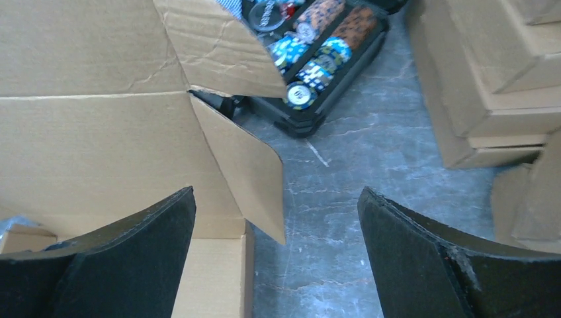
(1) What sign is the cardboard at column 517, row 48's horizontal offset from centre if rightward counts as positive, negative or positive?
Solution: Positive
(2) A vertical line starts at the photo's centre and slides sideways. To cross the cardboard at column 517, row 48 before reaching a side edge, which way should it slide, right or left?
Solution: Right
